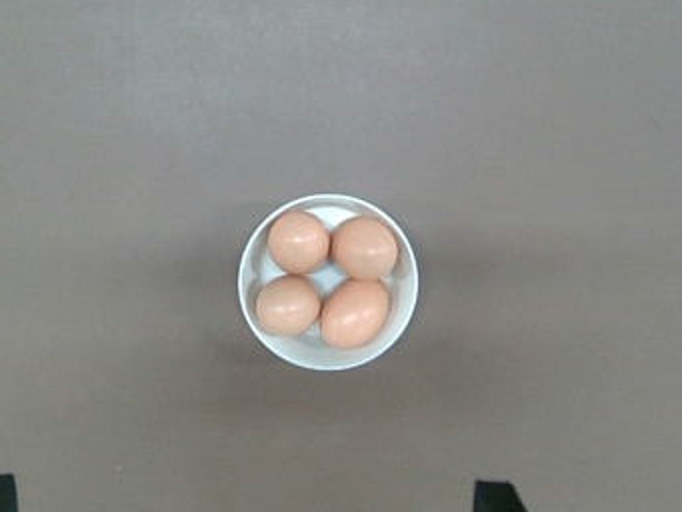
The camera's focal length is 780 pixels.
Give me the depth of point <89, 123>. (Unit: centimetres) 53.6 cm.
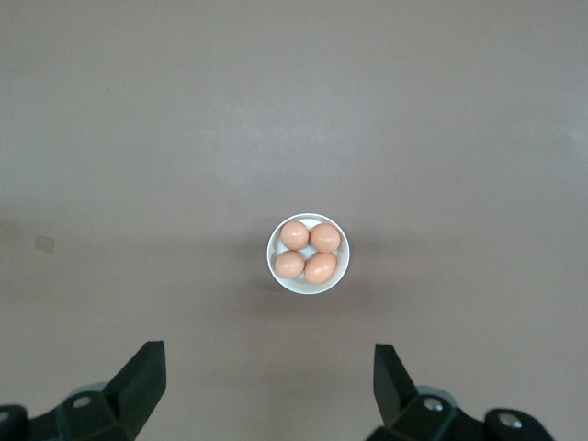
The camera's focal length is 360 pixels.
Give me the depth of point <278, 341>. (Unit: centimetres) 58.1 cm.
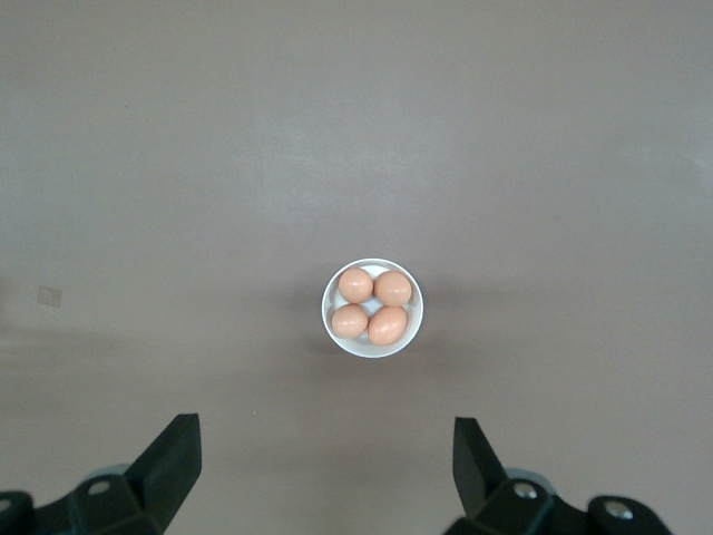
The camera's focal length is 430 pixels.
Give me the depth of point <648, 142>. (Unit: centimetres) 53.6 cm.
